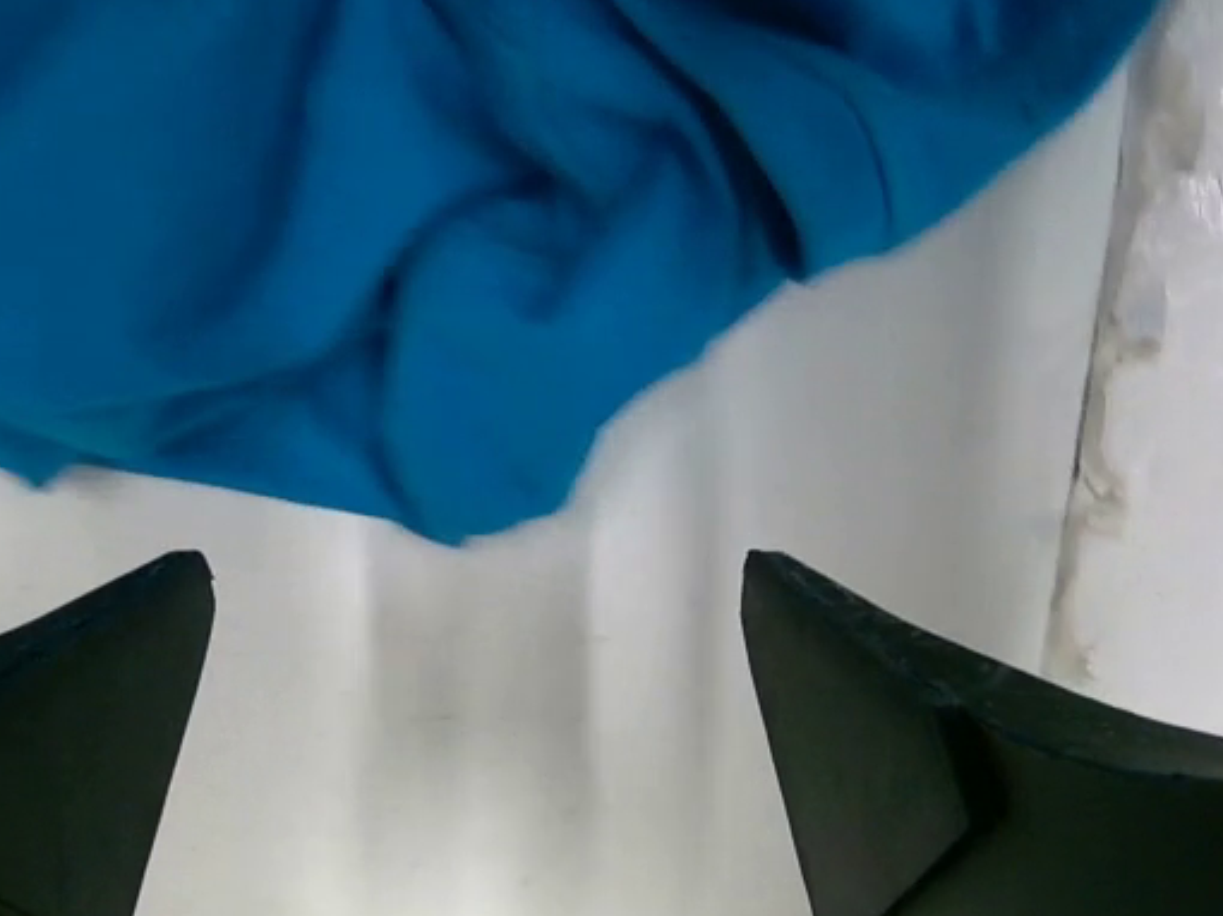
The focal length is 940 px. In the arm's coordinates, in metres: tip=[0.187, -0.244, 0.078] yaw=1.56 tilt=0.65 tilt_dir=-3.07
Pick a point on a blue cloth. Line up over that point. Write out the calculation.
Blue cloth: pixel (303, 193)
Where the gripper would land: (495, 482)
Error right in the image ≈ -0.033 m
Error up in the image ≈ 0.061 m
Image right, in the arm's axes = (cos(yaw), sin(yaw)) = (cos(1.56), sin(1.56)) = (0.011, 1.000)
Image up, in the arm's axes = (-sin(yaw), cos(yaw)) = (-1.000, 0.011)
Move = error right * image right + error up * image up = -0.033 * (0.011, 1.000) + 0.061 * (-1.000, 0.011) = (-0.061, -0.032) m
New position = tip + move = (0.187, -0.244) + (-0.061, -0.032) = (0.126, -0.276) m
Distance to move = sqrt((-0.061)^2 + (-0.032)^2) = 0.069 m
Already lined up (within 0.02 m)? 0.069 >= 0.02, so no
